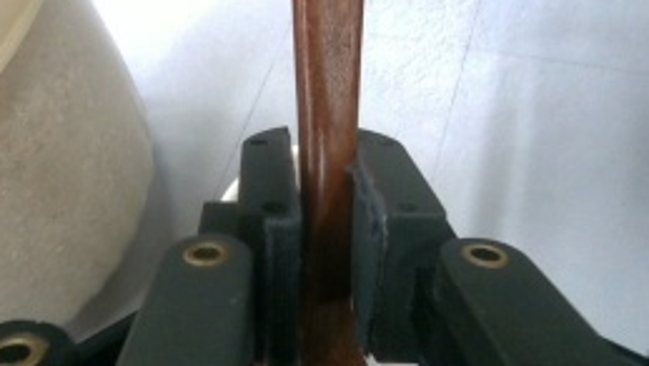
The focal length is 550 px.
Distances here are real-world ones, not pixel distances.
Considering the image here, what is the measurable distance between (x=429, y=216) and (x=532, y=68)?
203 millimetres

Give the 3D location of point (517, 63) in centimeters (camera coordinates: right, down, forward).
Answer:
(9.0, -5.5, 26.8)

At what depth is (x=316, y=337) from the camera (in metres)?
0.101

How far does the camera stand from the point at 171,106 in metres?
0.276

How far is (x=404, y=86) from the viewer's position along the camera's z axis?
26.8 cm

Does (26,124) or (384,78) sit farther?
(384,78)

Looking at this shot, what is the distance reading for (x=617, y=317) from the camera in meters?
0.204

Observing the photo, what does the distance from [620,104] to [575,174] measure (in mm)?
42

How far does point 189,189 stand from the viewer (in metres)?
0.250

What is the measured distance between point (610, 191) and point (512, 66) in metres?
0.074

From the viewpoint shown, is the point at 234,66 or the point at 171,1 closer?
the point at 234,66

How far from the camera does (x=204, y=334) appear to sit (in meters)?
0.063

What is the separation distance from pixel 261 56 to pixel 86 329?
0.160 meters

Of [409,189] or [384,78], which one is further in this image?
[384,78]

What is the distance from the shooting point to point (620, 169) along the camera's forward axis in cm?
23.5

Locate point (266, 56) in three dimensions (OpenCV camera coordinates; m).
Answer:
(-0.031, -0.065, 0.287)

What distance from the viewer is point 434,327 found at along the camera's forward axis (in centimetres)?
8.4
